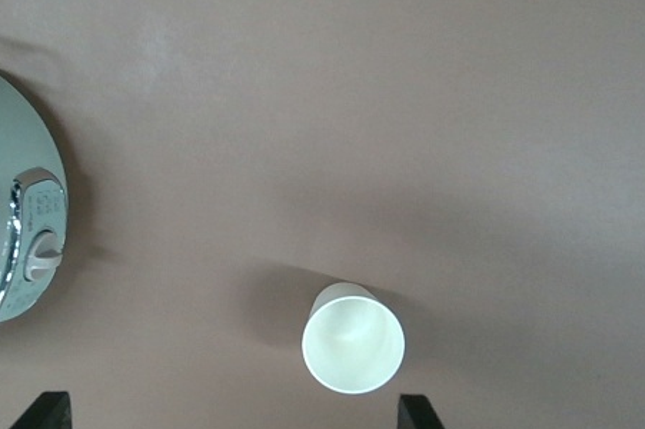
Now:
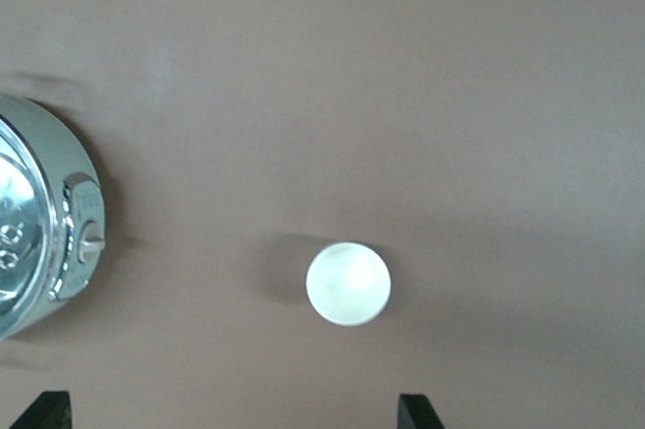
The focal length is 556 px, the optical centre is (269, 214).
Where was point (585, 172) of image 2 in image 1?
out of view
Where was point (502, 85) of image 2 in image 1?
[568, 118]
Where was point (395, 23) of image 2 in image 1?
[448, 27]
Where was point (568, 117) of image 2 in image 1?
[642, 168]
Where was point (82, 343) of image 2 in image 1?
[29, 362]
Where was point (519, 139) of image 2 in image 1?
[579, 186]
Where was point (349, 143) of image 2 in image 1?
[373, 167]
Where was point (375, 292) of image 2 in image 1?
[384, 358]
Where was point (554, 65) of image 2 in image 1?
[634, 102]
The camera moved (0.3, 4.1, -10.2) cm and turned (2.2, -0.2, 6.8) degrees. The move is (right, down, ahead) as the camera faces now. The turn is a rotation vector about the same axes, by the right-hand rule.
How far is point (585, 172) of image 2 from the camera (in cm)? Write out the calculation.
Same point in image 1: out of view, so can't triangulate
Depth ≈ 57.7 cm
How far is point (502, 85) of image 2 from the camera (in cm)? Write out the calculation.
Same point in image 1: (568, 118)
Lens distortion: small
With the camera's turn undone = (568, 118) rotated by (-2.2, 0.2, -6.8) degrees = (556, 105)
Parallax in x = 556 - 502 = 54 px
Pixels from centre = 556 - 269 = 287 px
Depth = (focal length · move right - pixels from centre · move ahead) / parallax = (556 · 0.3 - 287 · (-10.2)) / 54 = (166.8 - (-2927.4)) / 54 = 3094.2 / 54 = 57.3 cm
